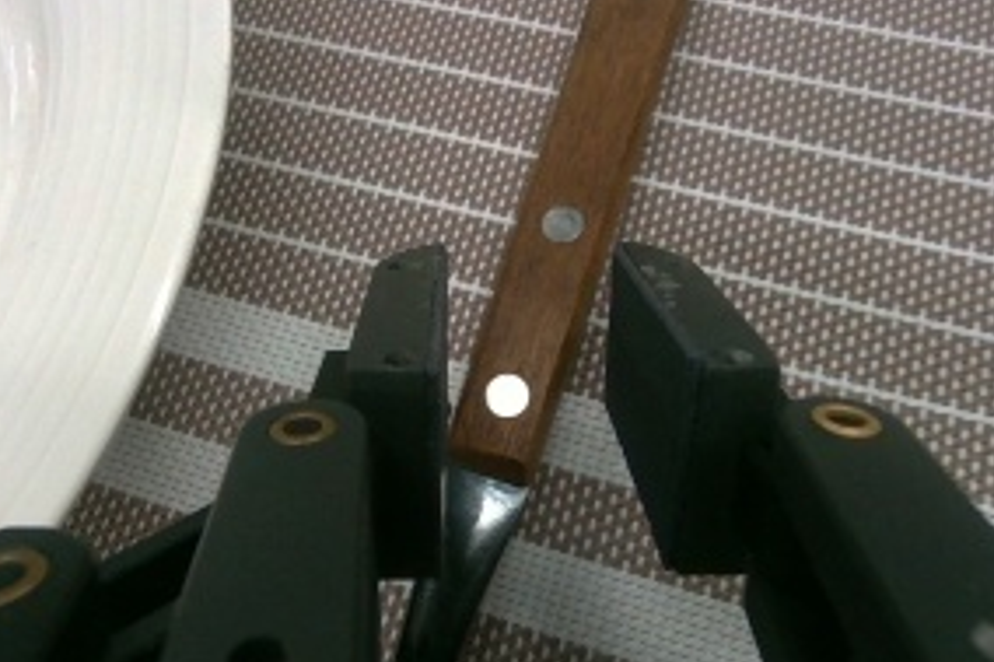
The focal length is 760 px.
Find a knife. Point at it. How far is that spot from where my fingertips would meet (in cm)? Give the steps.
Where the fingertips would meet: pixel (534, 369), depth ≈ 11.2 cm
Knife: pixel (572, 208), depth ≈ 11.5 cm
Forward = object depth - fingertip depth = 11.5 - 11.2 = 0.3 cm
Right of the fingertips ≈ 0.6 cm
Down from the fingertips ≈ -2.4 cm
Straight-line distance = √(forward² + right² + down²) = √(0.3² + 0.6² + (-2.4)²) = 2.5 cm
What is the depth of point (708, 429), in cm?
7.2
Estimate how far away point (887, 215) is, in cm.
12.2
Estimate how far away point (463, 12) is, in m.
0.140
